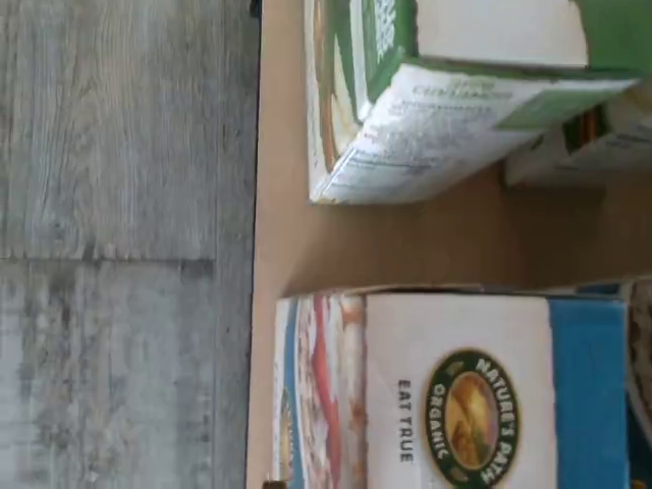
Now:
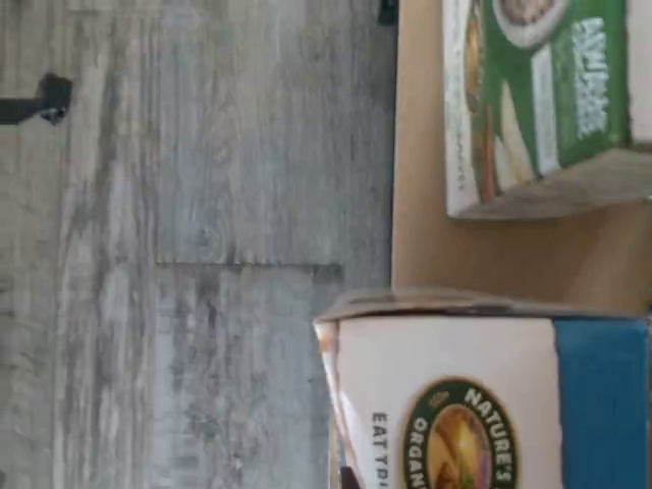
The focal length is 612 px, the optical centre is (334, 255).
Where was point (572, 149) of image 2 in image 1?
[375, 77]
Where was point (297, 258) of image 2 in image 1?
[164, 252]
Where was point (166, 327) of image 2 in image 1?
[14, 328]
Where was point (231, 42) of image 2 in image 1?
[95, 26]
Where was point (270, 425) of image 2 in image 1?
[130, 433]
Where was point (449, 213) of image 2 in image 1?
[312, 196]
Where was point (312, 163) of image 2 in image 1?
[181, 154]
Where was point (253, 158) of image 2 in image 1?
[116, 147]
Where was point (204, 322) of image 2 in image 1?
[57, 322]
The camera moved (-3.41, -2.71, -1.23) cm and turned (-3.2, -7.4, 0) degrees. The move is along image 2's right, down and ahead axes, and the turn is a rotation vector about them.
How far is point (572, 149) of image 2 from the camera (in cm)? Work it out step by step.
In image 1: (375, 77)
Lens distortion: small
Corrected for the turn = (375, 77) rotated by (3.2, 7.4, 0) degrees = (457, 36)
Disparity in x = 457 − 572 = -115 px
Pixels from centre = 457 − 334 = 123 px
Depth = (focal length × move right − pixels from centre × move ahead) ÷ disparity = (612 × (-3.41) − 123 × (-1.23)) ÷ (-115) = (-2086.92 − (-151.29)) ÷ (-115) = -1935.63 ÷ (-115) = 16.8 cm
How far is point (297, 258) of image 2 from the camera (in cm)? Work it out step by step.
In image 1: (164, 252)
Lens distortion: small
Corrected for the turn = (164, 252) rotated by (3.2, 7.4, 0) degrees = (246, 218)
Disparity in x = 246 − 297 = -51 px
Pixels from centre = 246 − 334 = -88 px
Depth = (focal length × move right − pixels from centre × move ahead) ÷ disparity = (612 × (-3.41) − (-88) × (-1.23)) ÷ (-51) = (-2086.92 − 108.24) ÷ (-51) = -2195.16 ÷ (-51) = 43.0 cm
